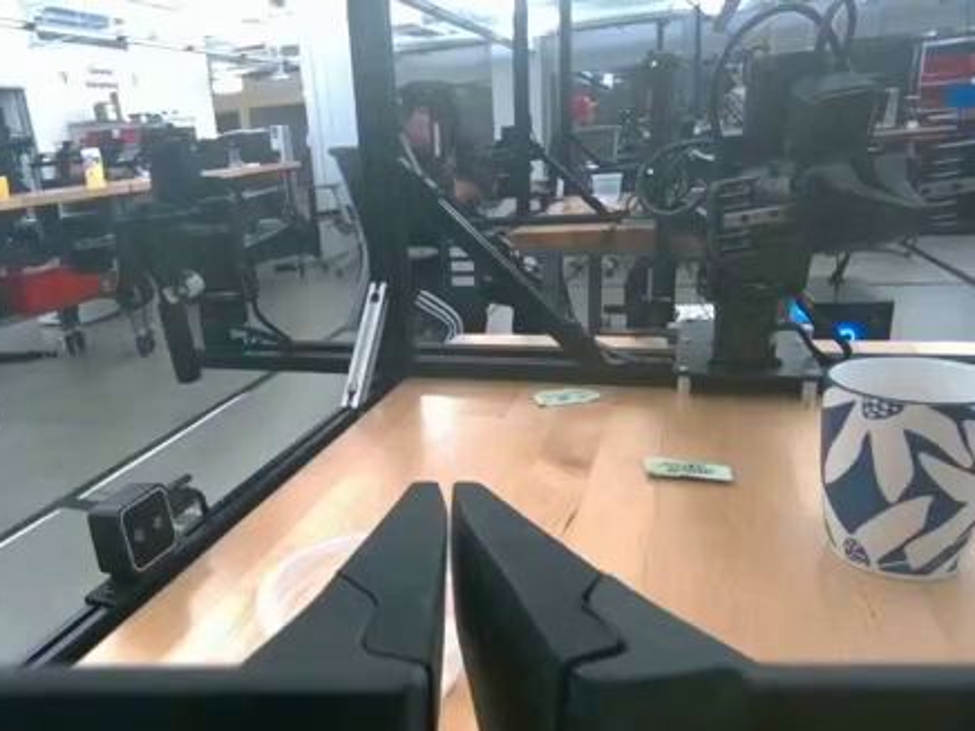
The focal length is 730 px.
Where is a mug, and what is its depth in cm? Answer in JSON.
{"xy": [913, 468], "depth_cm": 36.6}
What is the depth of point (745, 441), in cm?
58.5
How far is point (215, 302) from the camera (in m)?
0.983
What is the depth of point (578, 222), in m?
2.119
